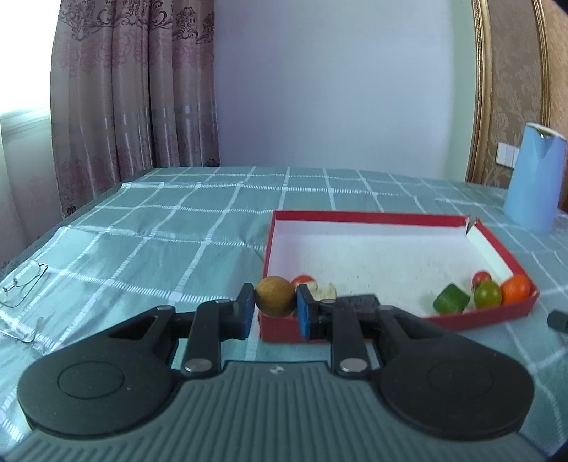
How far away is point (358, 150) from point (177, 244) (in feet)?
3.26

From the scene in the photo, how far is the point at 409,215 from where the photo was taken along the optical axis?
349mm

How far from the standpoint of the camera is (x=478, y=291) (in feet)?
0.70

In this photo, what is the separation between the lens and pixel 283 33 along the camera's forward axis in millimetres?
981

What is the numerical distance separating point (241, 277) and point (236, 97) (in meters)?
1.15

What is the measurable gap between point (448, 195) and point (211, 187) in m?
0.54

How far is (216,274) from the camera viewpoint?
283 millimetres

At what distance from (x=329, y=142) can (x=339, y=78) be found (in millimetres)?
301

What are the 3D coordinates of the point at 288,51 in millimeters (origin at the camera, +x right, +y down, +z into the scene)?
(50, -792, 1017)

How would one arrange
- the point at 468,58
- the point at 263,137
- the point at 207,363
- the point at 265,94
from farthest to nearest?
1. the point at 263,137
2. the point at 265,94
3. the point at 468,58
4. the point at 207,363

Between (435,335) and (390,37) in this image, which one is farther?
(390,37)

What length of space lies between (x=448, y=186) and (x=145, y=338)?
746 millimetres

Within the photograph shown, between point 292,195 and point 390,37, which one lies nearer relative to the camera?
point 292,195

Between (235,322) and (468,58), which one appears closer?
(235,322)

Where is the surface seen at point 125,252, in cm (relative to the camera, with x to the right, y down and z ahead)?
(-20.4, 3.5, 31.4)

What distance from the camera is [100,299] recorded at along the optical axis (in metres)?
0.23

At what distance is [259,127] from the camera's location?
1.23 metres

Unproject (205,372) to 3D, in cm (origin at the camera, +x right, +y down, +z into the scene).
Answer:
(-1.8, 3.7, 5.9)

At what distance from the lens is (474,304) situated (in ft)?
0.73

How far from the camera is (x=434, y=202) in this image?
48.5 cm

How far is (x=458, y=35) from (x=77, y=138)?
1.53 m

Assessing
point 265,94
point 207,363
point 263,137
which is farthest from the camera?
point 263,137

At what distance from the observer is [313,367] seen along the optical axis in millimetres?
61
